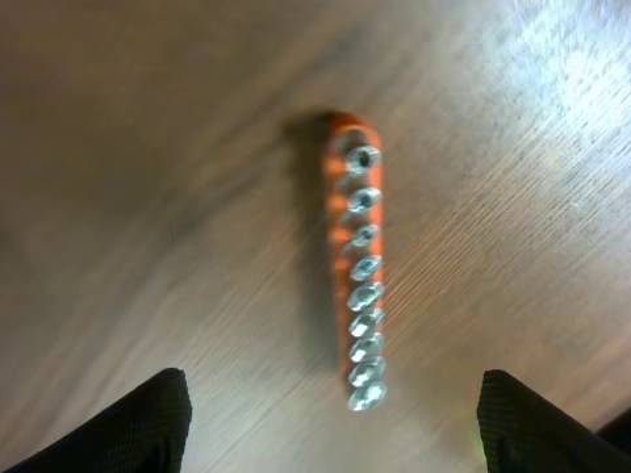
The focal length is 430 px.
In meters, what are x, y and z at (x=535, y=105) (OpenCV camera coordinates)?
(0.076, -0.045, 0.143)

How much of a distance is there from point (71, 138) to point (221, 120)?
42 millimetres

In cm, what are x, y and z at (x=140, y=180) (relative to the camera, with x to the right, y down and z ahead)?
(-5.4, -1.7, 13.3)

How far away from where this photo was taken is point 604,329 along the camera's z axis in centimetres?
22.4

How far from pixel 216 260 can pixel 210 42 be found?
72mm

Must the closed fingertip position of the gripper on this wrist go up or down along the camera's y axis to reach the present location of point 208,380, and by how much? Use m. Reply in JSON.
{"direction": "down", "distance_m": 0.028}

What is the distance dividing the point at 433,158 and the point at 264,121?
0.06m

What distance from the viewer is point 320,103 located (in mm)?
130

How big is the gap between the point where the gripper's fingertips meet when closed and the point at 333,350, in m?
0.10

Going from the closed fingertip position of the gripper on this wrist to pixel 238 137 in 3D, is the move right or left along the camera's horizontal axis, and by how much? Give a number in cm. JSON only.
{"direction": "left", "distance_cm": 2.7}

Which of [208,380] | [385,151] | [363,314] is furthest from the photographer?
[208,380]

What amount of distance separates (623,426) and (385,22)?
32.5cm

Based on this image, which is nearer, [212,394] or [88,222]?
[88,222]

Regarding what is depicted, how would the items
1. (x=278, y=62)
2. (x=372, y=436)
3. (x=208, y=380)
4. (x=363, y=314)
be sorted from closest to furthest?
(x=278, y=62)
(x=363, y=314)
(x=208, y=380)
(x=372, y=436)

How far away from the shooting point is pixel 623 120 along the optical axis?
0.502 feet

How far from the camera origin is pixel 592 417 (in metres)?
0.28

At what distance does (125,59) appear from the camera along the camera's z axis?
114 millimetres

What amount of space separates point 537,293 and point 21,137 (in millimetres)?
208

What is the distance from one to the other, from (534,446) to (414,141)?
0.10m

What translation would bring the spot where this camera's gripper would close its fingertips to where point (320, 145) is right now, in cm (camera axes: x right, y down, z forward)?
(-0.2, -6.4, 4.2)

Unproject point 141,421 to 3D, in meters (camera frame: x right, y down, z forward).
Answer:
(-0.030, 0.032, 0.074)

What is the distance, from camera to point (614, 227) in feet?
0.60

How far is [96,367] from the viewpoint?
17.1 cm

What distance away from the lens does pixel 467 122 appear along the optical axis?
0.466ft

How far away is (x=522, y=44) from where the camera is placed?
0.428 ft

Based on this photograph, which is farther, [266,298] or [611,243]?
[611,243]
